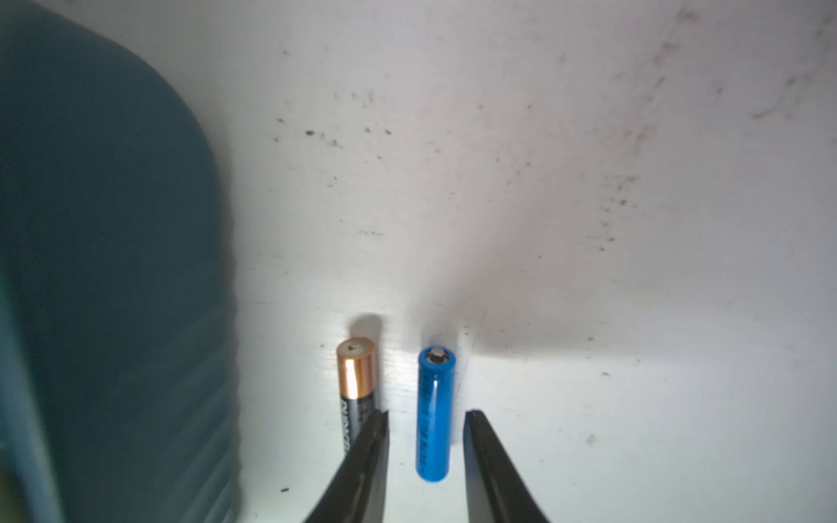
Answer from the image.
Before approaching the black battery at <356, 385>, the arm must first move 2.2 cm left and 0.5 cm up.
Compared with the fingertips, the blue battery at <434, 416> sits off to the side by 0.5 cm right.
Depth-wise, along the approach, the black battery at <356, 385> lies in front of the fingers by 1.2 cm.
